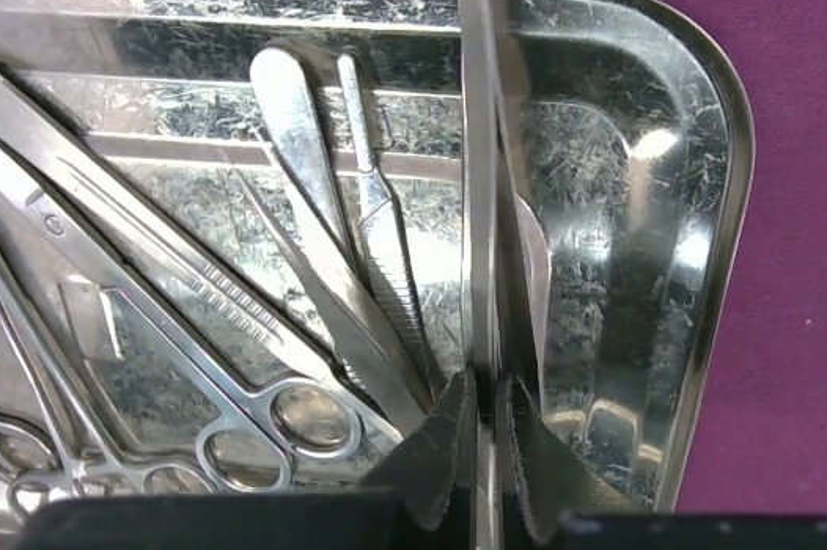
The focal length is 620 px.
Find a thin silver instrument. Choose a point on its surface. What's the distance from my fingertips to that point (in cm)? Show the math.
Where the fingertips would meet: pixel (487, 389), depth ≈ 14.9 cm
Thin silver instrument: pixel (381, 222), depth ≈ 13.4 cm
Ahead = object depth - fingertip depth = 13.4 - 14.9 = -1.5 cm
Right of the fingertips ≈ -2.3 cm
Down from the fingertips ≈ -3.8 cm
Distance = √(ahead² + right² + down²) = √((-1.5)² + (-2.3)² + (-3.8)²) = 4.7 cm
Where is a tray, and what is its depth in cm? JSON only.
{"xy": [137, 52], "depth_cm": 12.5}
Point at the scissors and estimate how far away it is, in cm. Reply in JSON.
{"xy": [249, 410], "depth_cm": 16.2}
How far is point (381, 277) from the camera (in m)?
0.140
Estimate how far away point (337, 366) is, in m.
0.155
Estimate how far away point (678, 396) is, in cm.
14.4
